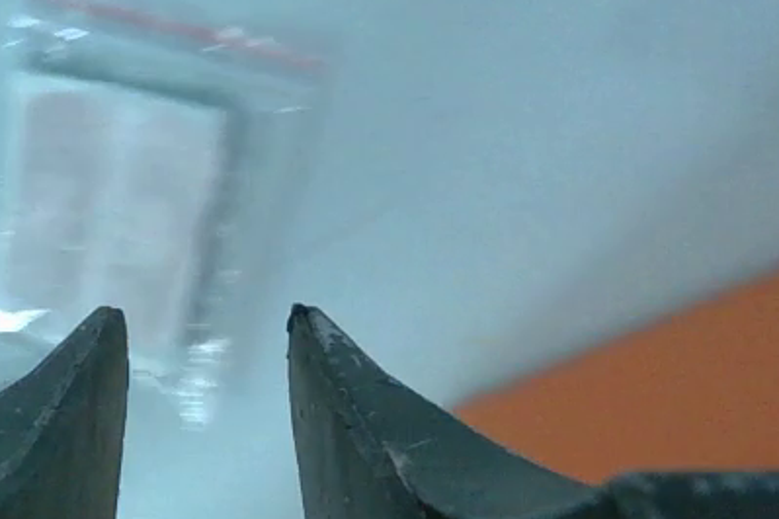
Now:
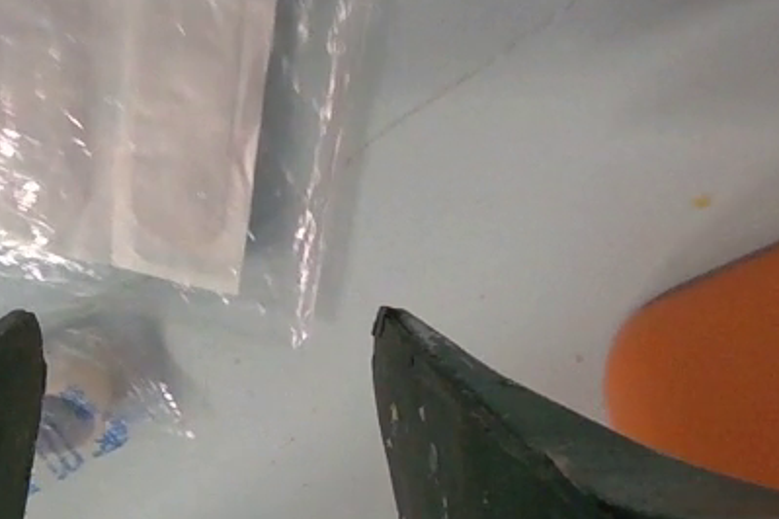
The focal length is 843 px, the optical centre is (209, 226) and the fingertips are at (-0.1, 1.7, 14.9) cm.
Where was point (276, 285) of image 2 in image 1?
[193, 375]
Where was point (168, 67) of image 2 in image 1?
[141, 206]
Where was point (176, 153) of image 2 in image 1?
[137, 265]
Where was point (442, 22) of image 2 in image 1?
[326, 197]
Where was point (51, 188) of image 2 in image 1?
[44, 280]
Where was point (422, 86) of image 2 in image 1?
[307, 238]
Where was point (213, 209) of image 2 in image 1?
[156, 310]
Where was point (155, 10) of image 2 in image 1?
[139, 168]
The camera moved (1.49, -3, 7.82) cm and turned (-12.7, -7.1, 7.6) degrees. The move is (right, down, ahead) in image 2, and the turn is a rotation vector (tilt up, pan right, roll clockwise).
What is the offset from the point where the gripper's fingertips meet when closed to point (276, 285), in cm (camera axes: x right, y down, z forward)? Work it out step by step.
In image 1: (193, 375)
Lens distortion: small
Corrected for the turn = (193, 375) rotated by (12.7, 7.1, -7.6) degrees = (305, 181)
Parallax in y = 181 - 285 = -104 px
Pixels from centre = 181 - 226 = -45 px
Depth = (focal length * move down - pixels from centre * move ahead) / parallax = (843 * (-3) - (-45) * 7.82) / (-104) = (-2529 - (-351.9)) / (-104) = -2177.1 / (-104) = 20.9 cm
Right of the camera = (x - centre x) * depth / focal length = (276 - 209) * 20.9 / 843 = 1.7 cm
Down from the camera = (y - centre y) * depth / focal length = (285 - 226) * 20.9 / 843 = 1.5 cm
Offset = (right, down, depth) - fingertips = (1.7, 1.5, 20.9) - (-0.1, 1.7, 14.9) = (1.8, -0.2, 6.0) cm
Between the fingers? no
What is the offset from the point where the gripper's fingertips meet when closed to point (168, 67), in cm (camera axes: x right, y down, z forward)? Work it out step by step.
In image 1: (141, 206)
Lens distortion: small
Corrected for the turn = (141, 206) rotated by (12.7, 7.1, -7.6) degrees = (231, 18)
Parallax in x = 231 - 168 = 63 px
Pixels from centre = 231 - 209 = 22 px
Depth = (focal length * move right - pixels from centre * move ahead) / parallax = (843 * 1.49 - 22 * 7.82) / 63 = (1256.07 - 172.04) / 63 = 1084.03 / 63 = 17.2 cm
Right of the camera = (x - centre x) * depth / focal length = (168 - 209) * 17.2 / 843 = -0.8 cm
Down from the camera = (y - centre y) * depth / focal length = (67 - 226) * 17.2 / 843 = -3.2 cm
Offset = (right, down, depth) - fingertips = (-0.8, -3.2, 17.2) - (-0.1, 1.7, 14.9) = (-0.7, -4.9, 2.3) cm
Between the fingers? no
